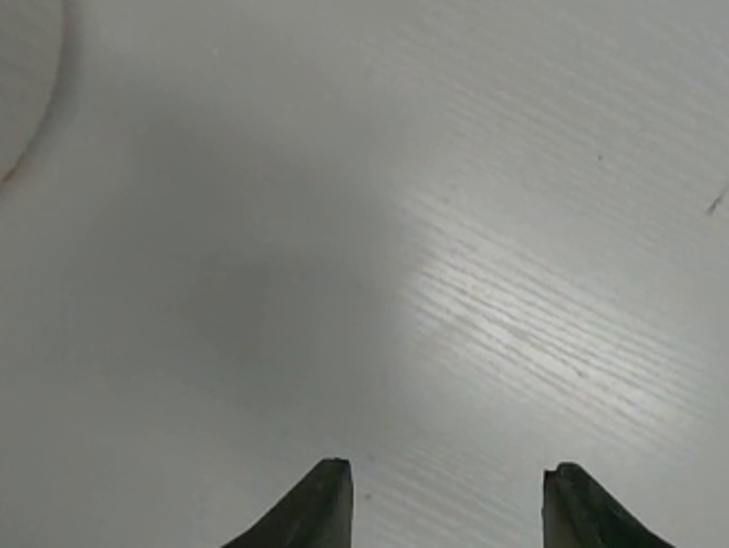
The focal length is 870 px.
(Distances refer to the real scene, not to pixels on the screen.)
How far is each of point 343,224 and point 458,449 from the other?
0.089m

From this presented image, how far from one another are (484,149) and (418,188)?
26mm

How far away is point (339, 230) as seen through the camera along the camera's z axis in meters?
0.299

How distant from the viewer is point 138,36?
0.293 meters

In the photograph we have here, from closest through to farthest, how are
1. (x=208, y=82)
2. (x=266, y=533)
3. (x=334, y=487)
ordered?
(x=266, y=533) < (x=334, y=487) < (x=208, y=82)

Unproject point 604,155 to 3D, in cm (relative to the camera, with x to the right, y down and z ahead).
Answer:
(8.3, -4.1, 29.9)

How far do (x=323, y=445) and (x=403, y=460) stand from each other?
2.9cm

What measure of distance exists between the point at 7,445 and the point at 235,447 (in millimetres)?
75

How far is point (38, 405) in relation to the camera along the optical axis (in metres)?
0.301

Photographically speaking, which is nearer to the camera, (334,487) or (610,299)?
(334,487)

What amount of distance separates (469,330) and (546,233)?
43mm

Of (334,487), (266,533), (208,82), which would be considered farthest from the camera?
(208,82)

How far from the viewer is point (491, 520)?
30.7 centimetres

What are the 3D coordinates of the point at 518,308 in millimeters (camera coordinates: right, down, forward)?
(54, 12, 302)

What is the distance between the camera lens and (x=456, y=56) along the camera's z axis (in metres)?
0.296

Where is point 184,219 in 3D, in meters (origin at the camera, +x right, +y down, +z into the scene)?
(-0.059, -0.017, 0.298)

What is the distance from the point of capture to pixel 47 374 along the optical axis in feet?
0.985

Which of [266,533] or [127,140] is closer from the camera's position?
[266,533]

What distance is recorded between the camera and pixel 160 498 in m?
0.304

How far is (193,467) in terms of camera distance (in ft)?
0.995

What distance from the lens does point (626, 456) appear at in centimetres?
30.7

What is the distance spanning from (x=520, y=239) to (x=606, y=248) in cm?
3.1
